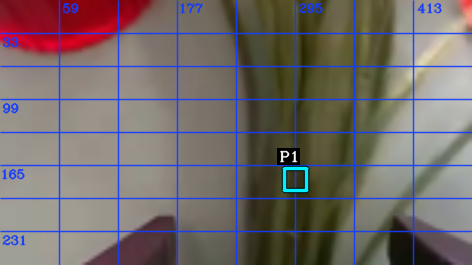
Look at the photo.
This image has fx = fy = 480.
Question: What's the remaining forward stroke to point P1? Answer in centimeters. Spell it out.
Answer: One centimetre

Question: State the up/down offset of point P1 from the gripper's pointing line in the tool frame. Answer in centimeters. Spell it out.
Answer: Up one centimetre

